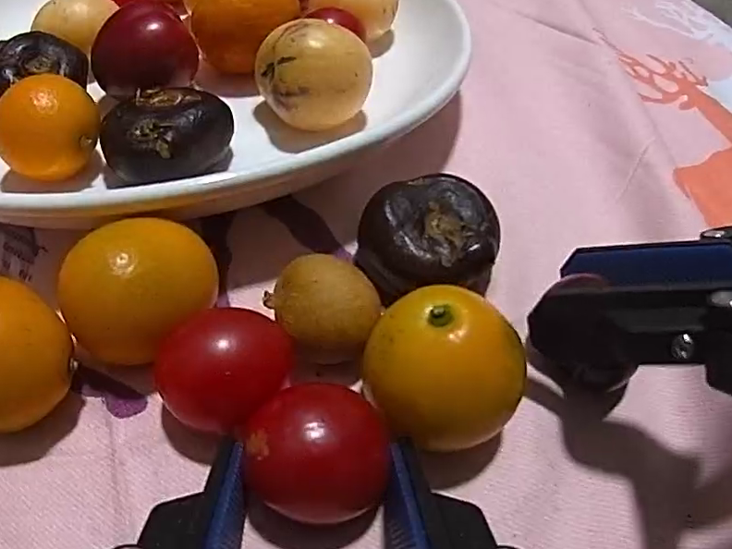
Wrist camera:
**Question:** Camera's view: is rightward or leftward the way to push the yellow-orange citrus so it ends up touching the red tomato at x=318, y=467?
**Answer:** leftward

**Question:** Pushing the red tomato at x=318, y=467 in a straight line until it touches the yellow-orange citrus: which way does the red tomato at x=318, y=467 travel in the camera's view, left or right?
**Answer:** right

